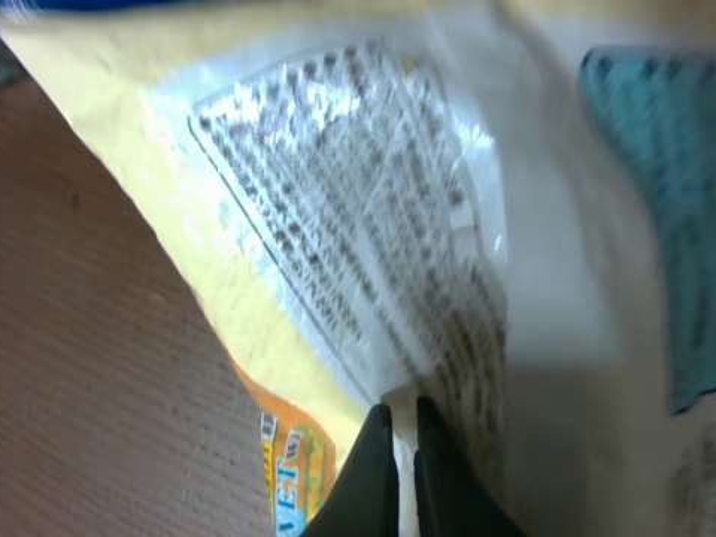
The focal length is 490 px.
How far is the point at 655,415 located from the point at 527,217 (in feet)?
0.163

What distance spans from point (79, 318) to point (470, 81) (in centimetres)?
13.4

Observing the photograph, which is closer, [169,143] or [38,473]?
[169,143]

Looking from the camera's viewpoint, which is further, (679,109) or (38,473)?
(38,473)

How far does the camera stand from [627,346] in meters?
0.082

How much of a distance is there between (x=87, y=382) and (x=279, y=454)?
66 mm

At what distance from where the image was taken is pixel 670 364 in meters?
0.087

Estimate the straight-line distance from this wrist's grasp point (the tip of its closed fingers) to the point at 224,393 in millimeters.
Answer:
63

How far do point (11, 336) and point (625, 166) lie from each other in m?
0.175

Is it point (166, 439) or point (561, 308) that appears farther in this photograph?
point (166, 439)

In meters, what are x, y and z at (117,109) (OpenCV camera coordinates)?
(-0.034, -0.022, 0.070)

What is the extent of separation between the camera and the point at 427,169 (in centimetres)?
7.2

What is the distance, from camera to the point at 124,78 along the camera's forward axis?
68 millimetres

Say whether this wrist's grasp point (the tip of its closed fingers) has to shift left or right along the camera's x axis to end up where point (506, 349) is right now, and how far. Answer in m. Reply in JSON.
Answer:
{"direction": "right", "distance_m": 0.019}

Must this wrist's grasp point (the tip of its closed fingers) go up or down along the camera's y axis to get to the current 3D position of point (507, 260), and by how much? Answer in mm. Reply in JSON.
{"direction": "up", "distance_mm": 36}

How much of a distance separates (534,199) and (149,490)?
0.140 meters

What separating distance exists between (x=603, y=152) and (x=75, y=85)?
0.260ft

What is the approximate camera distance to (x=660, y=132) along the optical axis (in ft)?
0.246

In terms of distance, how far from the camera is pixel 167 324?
0.142 m

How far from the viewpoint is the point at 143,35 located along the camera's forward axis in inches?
2.60

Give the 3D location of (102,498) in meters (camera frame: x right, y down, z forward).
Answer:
(-0.078, 0.071, 0.154)

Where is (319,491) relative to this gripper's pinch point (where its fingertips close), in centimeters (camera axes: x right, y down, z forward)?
(-1.6, 2.2, 2.8)

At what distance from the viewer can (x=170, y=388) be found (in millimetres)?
144

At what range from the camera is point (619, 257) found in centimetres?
7.8

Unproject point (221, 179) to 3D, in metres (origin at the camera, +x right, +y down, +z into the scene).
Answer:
(-0.020, -0.013, 0.073)
